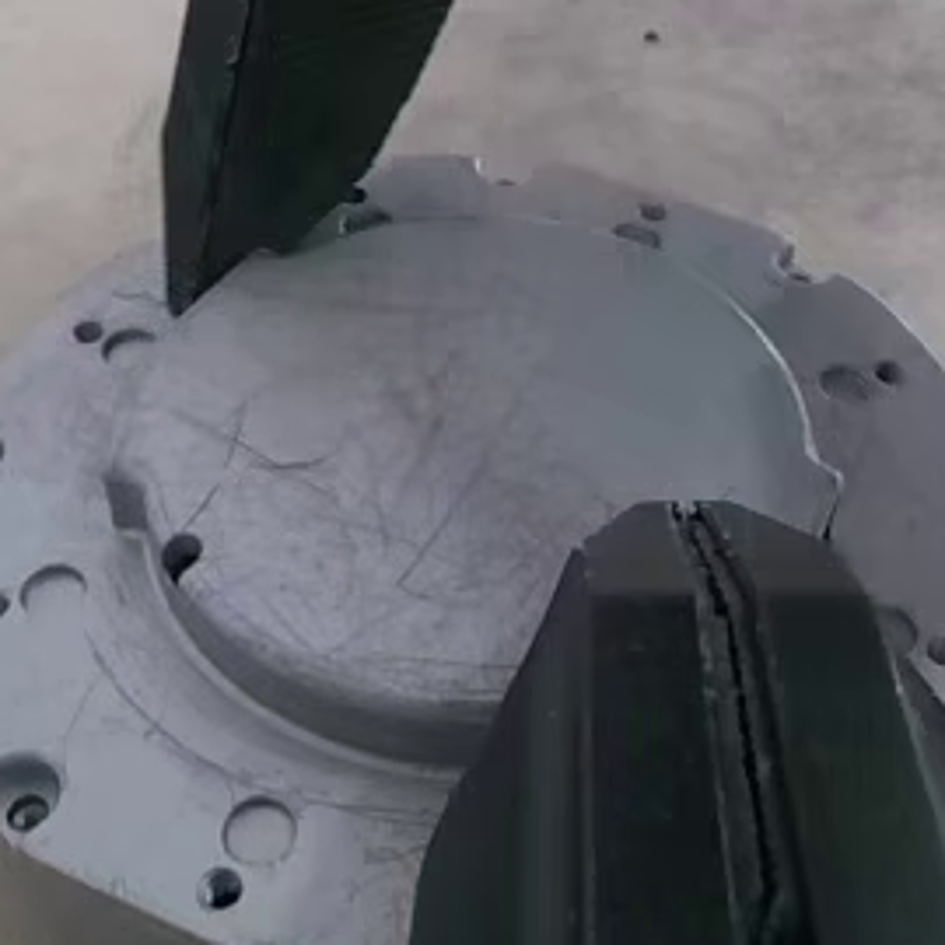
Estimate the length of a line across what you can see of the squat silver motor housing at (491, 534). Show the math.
True span: about 9.2 cm
Edges: (2, 836), (873, 300)
Apparent span = sqrt((873 - 2)^2 + (836 - 300)^2) = 1023 px
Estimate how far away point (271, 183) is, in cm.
13.5
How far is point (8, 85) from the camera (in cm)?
20.1
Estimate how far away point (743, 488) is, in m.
0.117
